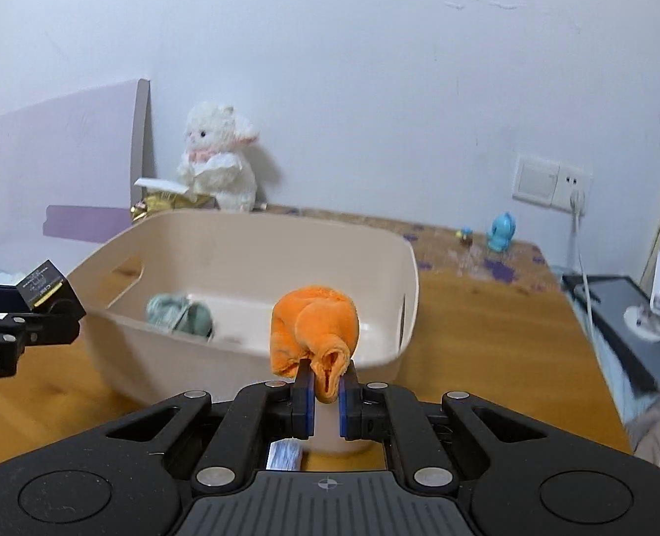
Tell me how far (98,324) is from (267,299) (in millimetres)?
225

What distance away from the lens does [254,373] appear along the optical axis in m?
0.217

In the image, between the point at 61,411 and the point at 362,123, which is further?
the point at 362,123

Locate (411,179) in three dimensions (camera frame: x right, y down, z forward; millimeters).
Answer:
(159, -172, 691)

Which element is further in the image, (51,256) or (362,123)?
(51,256)

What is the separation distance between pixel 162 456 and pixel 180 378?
202 millimetres

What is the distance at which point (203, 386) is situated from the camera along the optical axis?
0.239m

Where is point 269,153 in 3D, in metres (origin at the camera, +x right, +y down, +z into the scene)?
(-0.124, -0.235, 0.726)

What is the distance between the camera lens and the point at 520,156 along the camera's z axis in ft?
2.028

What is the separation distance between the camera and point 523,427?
70 millimetres

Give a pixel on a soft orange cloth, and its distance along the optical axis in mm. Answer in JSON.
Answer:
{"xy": [313, 333], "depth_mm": 132}

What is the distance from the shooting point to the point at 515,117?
1.928ft

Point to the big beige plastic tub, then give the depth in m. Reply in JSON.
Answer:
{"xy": [381, 253], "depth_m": 0.378}

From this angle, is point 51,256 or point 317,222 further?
point 51,256

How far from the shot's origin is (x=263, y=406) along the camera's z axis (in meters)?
0.084

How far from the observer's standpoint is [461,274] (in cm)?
55.3

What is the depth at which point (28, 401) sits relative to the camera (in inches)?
10.79

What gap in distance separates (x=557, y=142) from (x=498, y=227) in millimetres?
218

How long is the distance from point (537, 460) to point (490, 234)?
65.5 cm
